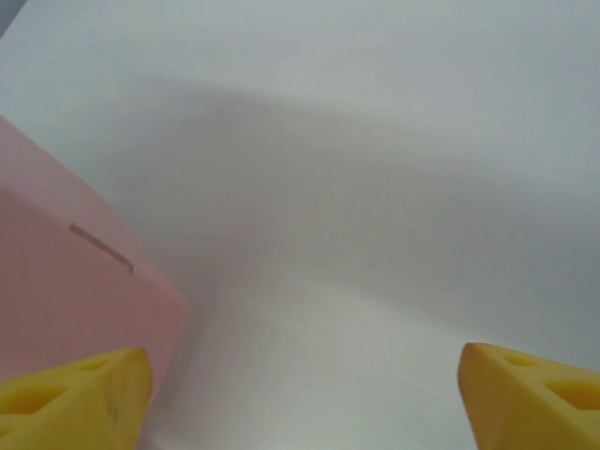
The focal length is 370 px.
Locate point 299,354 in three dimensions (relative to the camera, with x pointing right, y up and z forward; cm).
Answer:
(-0.2, -8.2, 23.1)

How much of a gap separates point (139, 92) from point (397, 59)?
0.27 m

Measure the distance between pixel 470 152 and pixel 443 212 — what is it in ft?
0.15

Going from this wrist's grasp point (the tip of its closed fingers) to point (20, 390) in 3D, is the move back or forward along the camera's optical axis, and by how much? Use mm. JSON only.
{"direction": "back", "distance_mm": 23}

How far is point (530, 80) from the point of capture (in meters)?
0.24

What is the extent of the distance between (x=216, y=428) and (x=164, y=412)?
0.139 ft

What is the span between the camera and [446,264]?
21.8 centimetres

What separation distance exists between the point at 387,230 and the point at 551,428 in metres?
0.18

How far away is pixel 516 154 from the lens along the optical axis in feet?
0.74

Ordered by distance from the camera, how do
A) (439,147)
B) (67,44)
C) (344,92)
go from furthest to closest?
(67,44) > (344,92) > (439,147)

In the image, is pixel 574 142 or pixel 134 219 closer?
pixel 574 142

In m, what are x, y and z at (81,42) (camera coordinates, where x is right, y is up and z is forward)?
(-0.281, 0.231, 0.460)

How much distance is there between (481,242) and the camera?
0.22 meters

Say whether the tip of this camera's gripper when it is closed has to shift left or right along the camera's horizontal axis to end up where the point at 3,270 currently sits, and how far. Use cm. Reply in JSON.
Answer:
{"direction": "left", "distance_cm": 10.6}

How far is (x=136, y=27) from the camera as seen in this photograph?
42.8cm

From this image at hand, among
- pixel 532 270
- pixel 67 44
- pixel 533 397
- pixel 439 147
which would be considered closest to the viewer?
pixel 533 397

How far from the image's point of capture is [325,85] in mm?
299

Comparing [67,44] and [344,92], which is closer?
[344,92]

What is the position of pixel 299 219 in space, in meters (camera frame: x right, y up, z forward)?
(-0.002, 0.003, 0.264)

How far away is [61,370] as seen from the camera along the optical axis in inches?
3.04

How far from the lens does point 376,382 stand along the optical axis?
210 mm

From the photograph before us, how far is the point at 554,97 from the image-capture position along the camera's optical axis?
23.1cm

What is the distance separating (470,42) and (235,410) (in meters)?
0.30

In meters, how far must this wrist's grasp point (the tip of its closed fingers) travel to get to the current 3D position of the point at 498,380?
0.04

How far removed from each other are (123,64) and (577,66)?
42.7 cm

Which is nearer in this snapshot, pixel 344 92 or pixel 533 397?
pixel 533 397

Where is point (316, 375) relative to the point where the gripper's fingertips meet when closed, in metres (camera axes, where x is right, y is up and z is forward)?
(0.008, -0.056, 0.129)
